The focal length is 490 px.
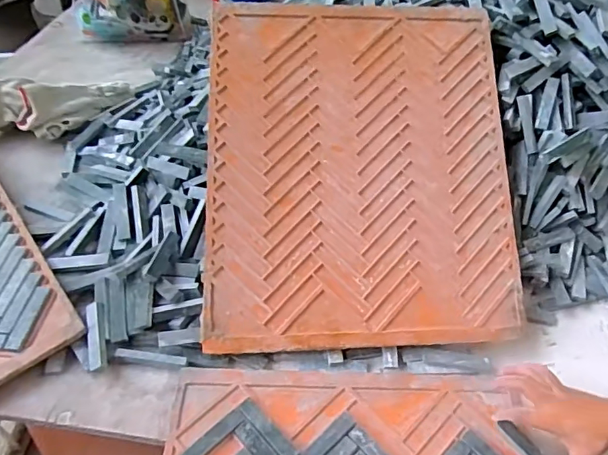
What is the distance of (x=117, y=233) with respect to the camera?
0.529 m

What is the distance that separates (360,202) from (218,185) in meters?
0.139

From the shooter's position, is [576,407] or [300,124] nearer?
[576,407]

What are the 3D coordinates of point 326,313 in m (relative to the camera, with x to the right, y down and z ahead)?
(0.023, 0.081, 0.464)

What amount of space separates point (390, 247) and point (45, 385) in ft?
1.085

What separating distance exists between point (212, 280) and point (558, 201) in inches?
14.70

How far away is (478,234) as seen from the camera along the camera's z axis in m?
0.479

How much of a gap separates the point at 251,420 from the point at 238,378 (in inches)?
1.68

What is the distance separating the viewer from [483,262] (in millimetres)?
472

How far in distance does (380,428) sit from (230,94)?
347 millimetres

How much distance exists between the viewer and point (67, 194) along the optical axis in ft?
1.854

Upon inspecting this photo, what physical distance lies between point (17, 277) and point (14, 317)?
44 mm

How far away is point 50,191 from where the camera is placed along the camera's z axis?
586 mm

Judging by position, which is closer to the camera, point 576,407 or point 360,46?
point 576,407

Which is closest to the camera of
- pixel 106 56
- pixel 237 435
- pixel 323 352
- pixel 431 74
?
pixel 237 435

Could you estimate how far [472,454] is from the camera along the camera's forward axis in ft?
1.306

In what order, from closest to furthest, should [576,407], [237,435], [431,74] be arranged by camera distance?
1. [576,407]
2. [237,435]
3. [431,74]

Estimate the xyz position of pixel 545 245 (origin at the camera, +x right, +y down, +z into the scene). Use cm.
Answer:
(26.0, 1.9, 51.4)

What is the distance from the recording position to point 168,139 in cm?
56.5

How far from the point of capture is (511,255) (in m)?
0.471

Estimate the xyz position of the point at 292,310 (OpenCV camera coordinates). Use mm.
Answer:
(-10, 78, 465)

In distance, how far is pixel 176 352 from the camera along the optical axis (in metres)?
0.463

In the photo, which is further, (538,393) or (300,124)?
(300,124)
